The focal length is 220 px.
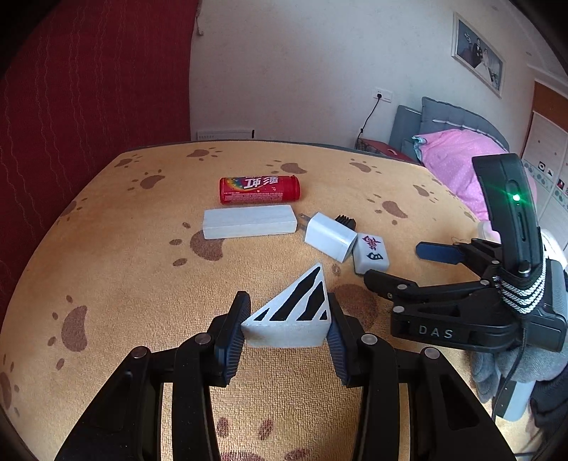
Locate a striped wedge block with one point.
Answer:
[293,321]

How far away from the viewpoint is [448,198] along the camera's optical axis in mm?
369

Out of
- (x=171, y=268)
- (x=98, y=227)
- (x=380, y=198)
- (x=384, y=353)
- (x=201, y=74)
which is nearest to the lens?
(x=384, y=353)

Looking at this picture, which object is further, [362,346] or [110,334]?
[110,334]

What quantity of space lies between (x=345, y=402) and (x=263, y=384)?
5.5cm

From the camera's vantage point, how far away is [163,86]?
64.7cm

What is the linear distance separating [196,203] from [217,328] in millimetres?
192

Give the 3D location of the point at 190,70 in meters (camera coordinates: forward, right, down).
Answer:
(0.997, -0.609, -1.111)

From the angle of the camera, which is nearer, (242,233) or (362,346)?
(362,346)

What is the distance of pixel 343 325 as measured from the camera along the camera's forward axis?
0.288 feet

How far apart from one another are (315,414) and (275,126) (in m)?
1.580

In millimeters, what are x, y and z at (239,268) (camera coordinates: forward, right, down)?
(182, -38, 23)

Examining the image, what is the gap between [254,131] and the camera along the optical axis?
139.1 cm

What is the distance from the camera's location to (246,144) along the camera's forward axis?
40.1 centimetres

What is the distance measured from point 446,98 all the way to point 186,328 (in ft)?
7.747

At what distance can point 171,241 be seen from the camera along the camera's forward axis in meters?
0.194

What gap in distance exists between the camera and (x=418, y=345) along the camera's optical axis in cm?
14.0

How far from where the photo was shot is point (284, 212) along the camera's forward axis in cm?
21.9
